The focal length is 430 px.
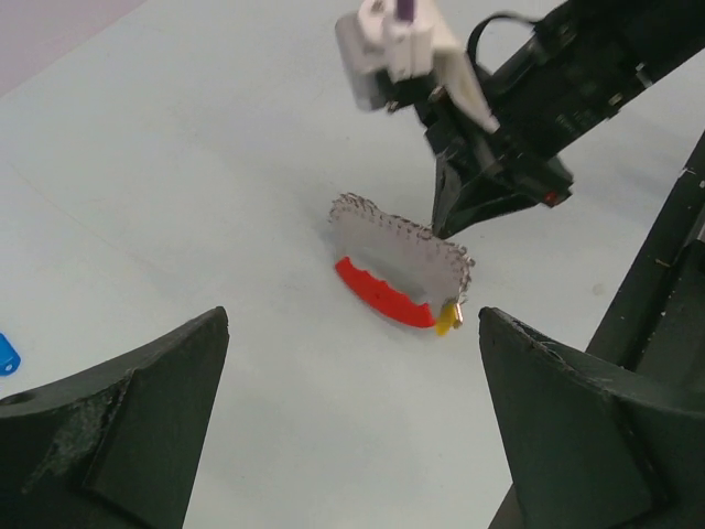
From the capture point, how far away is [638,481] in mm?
66

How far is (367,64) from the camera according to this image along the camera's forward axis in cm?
17.5

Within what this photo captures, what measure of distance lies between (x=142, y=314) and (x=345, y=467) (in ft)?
0.763

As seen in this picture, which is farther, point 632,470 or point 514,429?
point 514,429

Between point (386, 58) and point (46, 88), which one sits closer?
point (386, 58)

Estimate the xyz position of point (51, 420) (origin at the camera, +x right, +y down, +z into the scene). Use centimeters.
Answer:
(-4.6, 2.3, 6.4)

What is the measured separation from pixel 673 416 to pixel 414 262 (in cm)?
29.5

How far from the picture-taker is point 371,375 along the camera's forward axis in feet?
1.245

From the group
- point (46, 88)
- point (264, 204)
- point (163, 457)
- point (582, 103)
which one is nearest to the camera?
point (163, 457)

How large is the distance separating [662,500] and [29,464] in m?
0.093

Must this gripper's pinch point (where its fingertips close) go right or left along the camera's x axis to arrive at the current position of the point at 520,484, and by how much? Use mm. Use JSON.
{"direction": "right", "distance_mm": 46}

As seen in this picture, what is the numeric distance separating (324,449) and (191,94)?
436mm

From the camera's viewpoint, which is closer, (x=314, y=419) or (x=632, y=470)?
(x=632, y=470)

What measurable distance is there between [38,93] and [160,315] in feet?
1.147

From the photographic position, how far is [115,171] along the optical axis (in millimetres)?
473

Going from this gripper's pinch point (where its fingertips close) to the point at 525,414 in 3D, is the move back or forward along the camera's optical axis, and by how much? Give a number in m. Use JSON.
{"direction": "back", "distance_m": 0.039}

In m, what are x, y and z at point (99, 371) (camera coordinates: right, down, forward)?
(-0.055, 0.022, 0.092)

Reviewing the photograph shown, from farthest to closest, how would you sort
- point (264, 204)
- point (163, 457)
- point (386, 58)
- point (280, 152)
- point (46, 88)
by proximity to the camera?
point (46, 88) → point (280, 152) → point (264, 204) → point (386, 58) → point (163, 457)

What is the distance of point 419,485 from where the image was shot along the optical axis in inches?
13.48

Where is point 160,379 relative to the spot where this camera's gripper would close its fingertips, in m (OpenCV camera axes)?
(-0.043, 0.008, -0.051)

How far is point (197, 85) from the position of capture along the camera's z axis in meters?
0.529

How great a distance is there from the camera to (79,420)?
0.231 feet

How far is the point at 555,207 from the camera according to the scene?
0.453 m

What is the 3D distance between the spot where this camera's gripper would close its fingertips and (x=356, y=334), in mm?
250

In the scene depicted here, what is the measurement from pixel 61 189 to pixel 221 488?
0.359 m

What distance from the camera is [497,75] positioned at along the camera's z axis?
227mm

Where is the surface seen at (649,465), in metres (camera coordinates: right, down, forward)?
(0.044, 0.030, 0.064)
